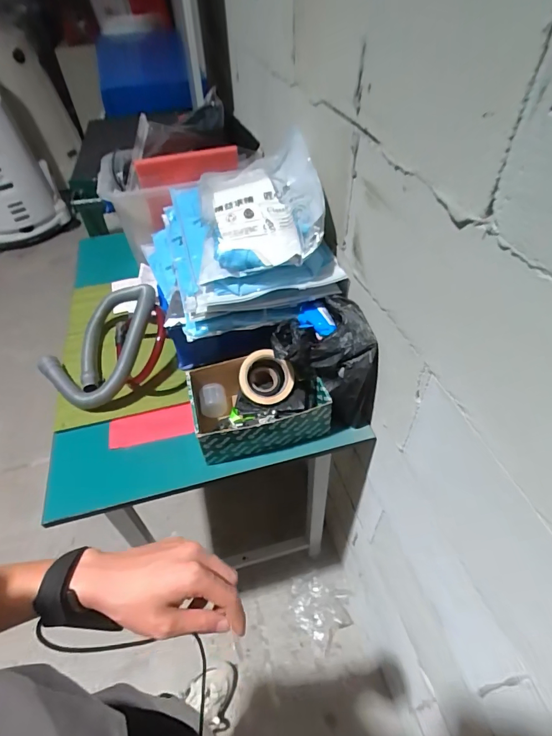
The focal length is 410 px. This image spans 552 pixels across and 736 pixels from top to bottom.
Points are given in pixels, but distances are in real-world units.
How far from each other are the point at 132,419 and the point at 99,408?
84 mm

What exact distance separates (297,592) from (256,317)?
0.936 metres

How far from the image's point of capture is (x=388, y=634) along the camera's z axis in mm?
1167

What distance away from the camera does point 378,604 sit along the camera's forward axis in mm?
1202

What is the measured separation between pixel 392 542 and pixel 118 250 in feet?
4.044

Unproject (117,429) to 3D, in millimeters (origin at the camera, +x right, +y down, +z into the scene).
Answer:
(-318, 123, 818)

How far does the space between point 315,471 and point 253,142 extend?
950mm

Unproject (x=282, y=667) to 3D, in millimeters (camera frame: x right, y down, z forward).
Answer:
(19, 843, 1146)

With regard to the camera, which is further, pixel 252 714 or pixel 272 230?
pixel 252 714

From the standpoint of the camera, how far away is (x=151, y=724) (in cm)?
39.2

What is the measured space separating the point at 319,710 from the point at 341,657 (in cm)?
13.8

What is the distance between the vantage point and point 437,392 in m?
0.571

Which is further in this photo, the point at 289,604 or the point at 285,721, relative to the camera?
the point at 289,604

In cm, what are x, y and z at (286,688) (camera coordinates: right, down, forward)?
(2.8, 87.3, 111.1)

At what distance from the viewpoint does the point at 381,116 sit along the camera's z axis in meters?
0.659

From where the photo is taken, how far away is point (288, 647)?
1.179m

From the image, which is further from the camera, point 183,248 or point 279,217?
point 183,248

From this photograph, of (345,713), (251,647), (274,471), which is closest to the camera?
(345,713)

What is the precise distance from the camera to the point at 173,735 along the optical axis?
38.7cm

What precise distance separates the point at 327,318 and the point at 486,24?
523 mm

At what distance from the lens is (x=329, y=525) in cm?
134.7

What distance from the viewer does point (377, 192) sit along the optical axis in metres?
0.614

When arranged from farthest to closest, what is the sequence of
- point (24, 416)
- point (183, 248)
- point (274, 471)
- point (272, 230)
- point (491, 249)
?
point (24, 416) > point (274, 471) > point (183, 248) > point (272, 230) > point (491, 249)
